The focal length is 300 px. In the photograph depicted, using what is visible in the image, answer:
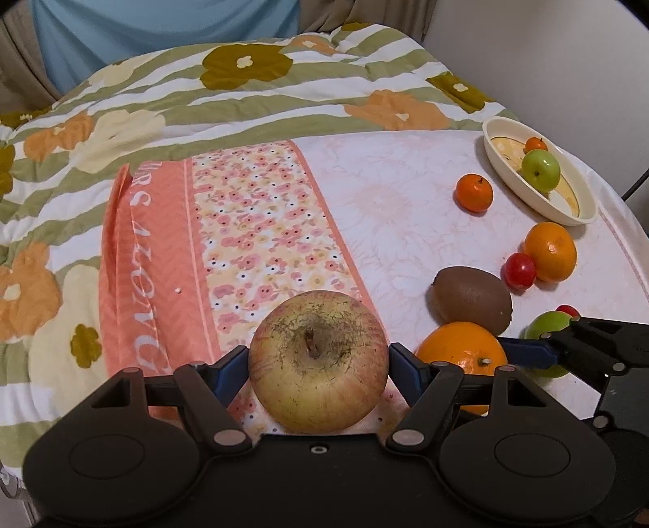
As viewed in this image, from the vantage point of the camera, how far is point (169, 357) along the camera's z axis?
160mm

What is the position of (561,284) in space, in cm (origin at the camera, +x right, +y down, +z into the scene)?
(25.1, 0.2, 23.8)

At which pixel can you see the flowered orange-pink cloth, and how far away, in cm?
(252,228), 23.1 cm

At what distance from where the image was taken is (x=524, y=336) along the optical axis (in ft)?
0.641

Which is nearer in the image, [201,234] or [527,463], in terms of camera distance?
[527,463]

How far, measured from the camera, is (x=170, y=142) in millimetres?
552

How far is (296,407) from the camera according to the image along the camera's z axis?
0.378 ft

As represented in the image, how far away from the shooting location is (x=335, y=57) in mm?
818

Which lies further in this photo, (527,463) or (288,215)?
(288,215)

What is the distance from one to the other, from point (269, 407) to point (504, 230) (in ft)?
0.896

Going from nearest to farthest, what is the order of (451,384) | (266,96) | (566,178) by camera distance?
(451,384), (566,178), (266,96)

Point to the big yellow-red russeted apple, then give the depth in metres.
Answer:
(319, 362), 0.120 metres

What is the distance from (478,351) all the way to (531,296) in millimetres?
136

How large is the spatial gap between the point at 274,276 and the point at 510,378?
0.540 feet

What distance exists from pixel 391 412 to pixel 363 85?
800mm

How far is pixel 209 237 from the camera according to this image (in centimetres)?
22.3

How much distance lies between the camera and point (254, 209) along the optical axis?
0.790 feet

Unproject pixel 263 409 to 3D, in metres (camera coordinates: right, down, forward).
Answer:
(-0.033, 0.076, 0.167)

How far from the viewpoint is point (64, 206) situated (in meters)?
0.463
